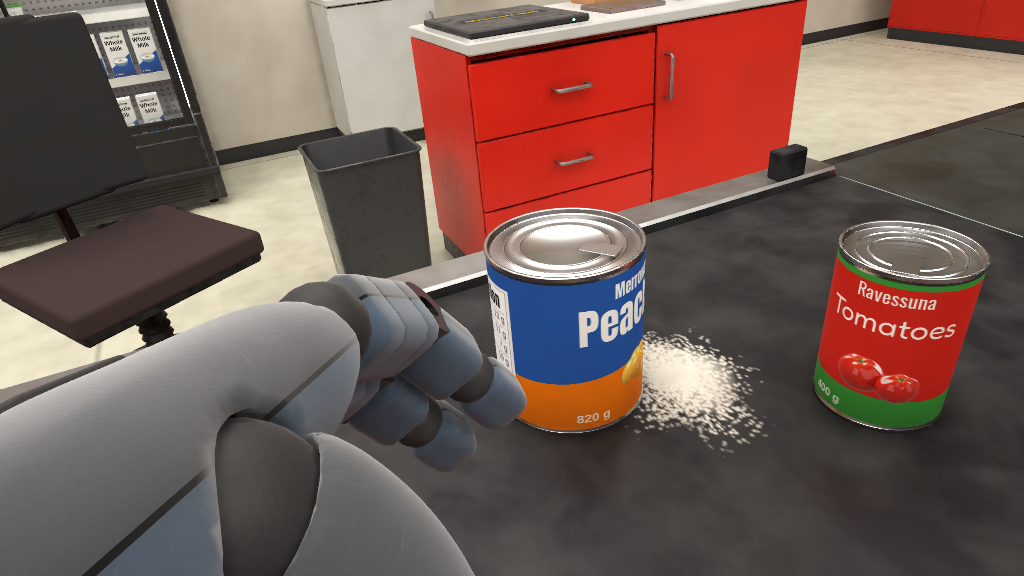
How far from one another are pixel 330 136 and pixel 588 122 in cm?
246.3

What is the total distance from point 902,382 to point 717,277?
0.707 feet

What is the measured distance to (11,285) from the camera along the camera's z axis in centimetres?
131.7

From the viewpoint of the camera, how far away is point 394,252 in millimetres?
2107

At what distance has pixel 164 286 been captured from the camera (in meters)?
1.303

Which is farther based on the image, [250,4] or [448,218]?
[250,4]

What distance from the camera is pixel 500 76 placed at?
74.18 inches

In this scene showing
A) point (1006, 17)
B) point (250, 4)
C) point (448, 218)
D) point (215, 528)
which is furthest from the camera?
point (1006, 17)

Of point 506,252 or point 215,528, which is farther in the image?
point 506,252

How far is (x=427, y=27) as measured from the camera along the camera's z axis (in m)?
2.142

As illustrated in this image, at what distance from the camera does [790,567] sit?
12.87 inches

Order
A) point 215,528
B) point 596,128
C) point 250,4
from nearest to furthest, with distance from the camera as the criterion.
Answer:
1. point 215,528
2. point 596,128
3. point 250,4

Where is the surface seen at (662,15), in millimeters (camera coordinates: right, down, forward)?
(471, -852, 2024)

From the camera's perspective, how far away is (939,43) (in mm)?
5063

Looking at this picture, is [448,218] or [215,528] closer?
[215,528]

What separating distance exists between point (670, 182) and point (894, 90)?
2668 millimetres

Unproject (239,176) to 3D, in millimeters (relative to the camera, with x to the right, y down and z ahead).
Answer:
(-1538, -629, 3654)

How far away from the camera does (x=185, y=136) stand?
3097mm

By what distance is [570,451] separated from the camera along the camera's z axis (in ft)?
1.344

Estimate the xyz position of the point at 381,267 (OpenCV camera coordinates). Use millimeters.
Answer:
(-426, -67, 2111)

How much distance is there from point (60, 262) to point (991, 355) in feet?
5.306

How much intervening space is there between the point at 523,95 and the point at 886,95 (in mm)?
3125

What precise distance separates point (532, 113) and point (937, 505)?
176.2 cm
